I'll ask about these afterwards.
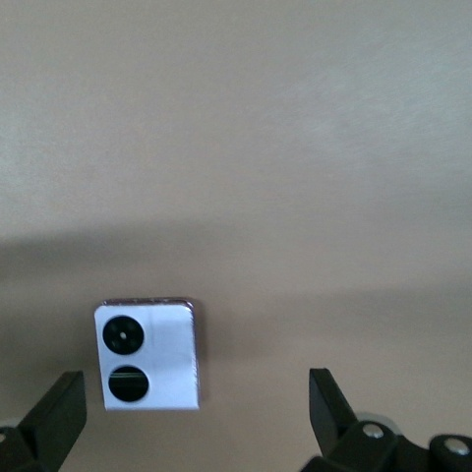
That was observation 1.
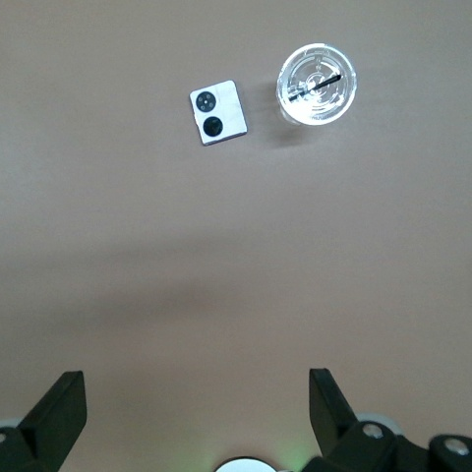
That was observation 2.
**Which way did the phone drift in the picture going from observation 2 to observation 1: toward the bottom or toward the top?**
Toward the bottom.

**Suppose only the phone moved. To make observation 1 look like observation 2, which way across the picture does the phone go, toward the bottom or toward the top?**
Toward the top.

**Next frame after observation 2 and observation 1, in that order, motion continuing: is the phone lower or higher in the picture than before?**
Lower.

